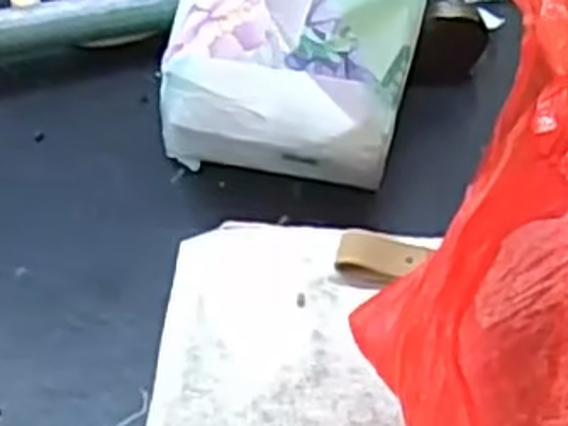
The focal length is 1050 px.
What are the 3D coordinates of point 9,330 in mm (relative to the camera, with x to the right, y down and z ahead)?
(-102, 44, 391)

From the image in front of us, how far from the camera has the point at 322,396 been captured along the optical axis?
336mm

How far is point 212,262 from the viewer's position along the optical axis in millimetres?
376

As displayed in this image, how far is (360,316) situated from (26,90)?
255mm

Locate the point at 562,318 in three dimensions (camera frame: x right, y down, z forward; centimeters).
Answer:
(7.2, 2.7, 26.8)

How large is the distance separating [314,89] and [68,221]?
116mm

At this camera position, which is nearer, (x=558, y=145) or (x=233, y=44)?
(x=558, y=145)

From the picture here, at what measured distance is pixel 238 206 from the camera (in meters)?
0.43

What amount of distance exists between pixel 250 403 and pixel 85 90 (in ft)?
0.67

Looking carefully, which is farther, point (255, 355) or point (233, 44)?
point (233, 44)

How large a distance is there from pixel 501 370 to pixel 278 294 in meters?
0.11

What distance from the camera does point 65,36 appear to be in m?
0.47

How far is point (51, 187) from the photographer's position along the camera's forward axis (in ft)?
1.43

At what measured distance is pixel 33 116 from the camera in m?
0.47

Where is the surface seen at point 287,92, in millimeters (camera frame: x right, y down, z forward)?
(1, -44, 391)

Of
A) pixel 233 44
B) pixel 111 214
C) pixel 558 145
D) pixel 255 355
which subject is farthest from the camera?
pixel 111 214

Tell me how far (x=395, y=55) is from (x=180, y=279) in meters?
0.12

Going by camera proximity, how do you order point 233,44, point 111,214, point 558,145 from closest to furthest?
point 558,145 < point 233,44 < point 111,214

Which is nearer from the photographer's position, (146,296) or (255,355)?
(255,355)

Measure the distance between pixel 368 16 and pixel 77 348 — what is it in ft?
0.54

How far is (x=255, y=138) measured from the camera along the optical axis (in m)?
0.41

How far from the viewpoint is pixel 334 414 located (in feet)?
1.09

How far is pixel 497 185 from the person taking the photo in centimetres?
25.2
